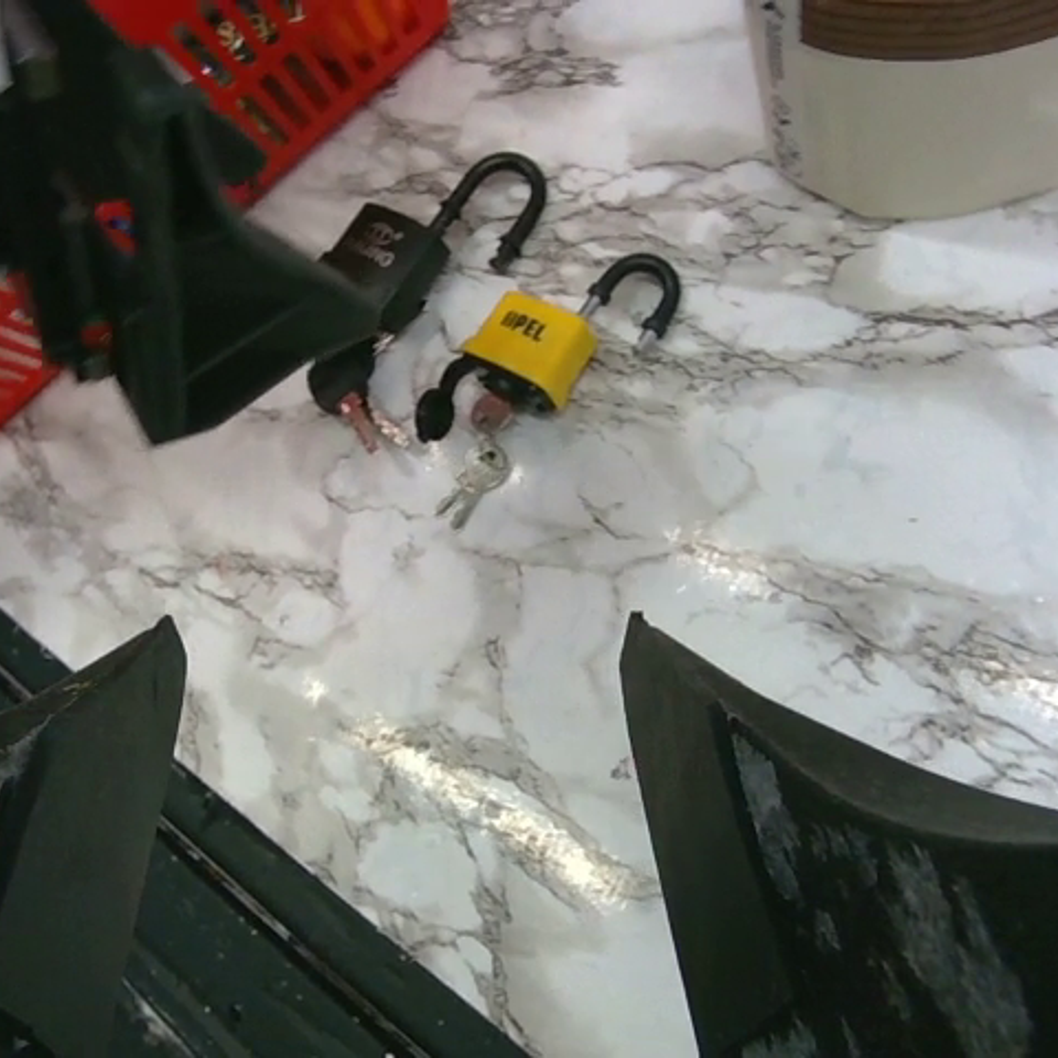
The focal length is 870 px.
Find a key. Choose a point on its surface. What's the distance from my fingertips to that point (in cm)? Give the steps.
Where the fingertips would meet: at (400, 648), depth: about 14.9 cm
Key: at (486, 472), depth: about 37.6 cm
Ahead = object depth - fingertip depth = 37.6 - 14.9 = 22.7 cm
Right of the fingertips: about 2.8 cm
Down from the fingertips: about -4.6 cm
Total distance = sqrt(ahead^2 + right^2 + down^2) = sqrt(22.7^2 + 2.8^2 + (-4.6)^2) = 23.3 cm
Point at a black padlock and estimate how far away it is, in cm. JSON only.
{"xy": [393, 254], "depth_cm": 39.3}
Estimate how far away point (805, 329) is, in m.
0.330
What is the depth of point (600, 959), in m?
0.314
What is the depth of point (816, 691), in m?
0.301
